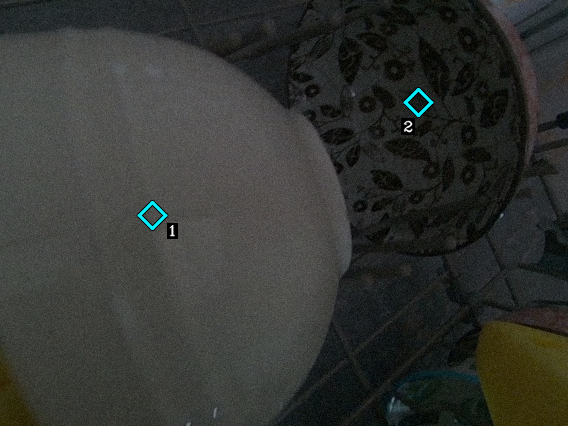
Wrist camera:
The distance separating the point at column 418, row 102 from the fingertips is 14.4 centimeters.
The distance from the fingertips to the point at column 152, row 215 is 5.0 centimeters.
